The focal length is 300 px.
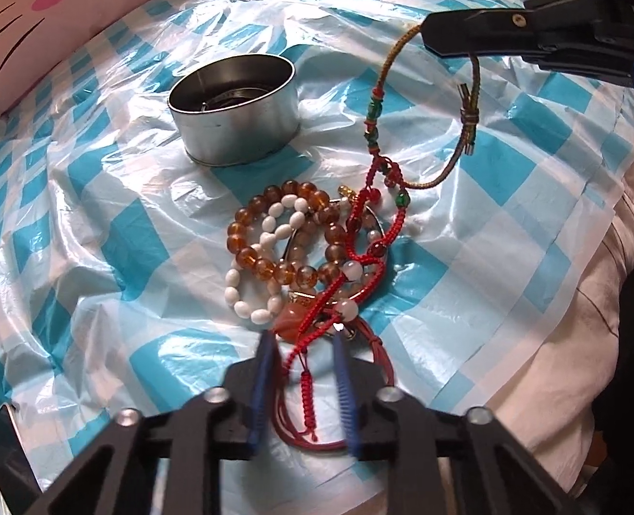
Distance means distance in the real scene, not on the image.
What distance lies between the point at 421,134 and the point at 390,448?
7.60 inches

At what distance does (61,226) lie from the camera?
0.178 meters

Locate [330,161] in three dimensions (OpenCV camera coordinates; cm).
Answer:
(0.9, -6.4, 19.1)

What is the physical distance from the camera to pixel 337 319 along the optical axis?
0.131 m

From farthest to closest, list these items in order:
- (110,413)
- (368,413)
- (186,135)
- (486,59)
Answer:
(486,59) → (186,135) → (110,413) → (368,413)

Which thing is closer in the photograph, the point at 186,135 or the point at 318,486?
the point at 318,486

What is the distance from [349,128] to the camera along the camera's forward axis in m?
0.198

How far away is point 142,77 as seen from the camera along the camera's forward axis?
0.952 ft

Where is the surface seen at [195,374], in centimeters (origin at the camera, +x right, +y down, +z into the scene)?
(-5.4, 5.2, 11.6)

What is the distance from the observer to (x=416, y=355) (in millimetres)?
120

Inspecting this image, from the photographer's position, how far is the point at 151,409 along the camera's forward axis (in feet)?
0.382

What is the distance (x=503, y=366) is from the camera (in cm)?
10.4

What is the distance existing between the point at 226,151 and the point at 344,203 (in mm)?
92

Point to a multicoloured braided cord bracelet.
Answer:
[379,104]

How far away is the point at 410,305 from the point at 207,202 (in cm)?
13.8

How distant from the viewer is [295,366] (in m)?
0.121

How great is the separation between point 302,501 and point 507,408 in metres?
0.089

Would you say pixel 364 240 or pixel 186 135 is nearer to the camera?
pixel 364 240

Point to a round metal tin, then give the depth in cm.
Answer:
(235, 109), 16.2 cm
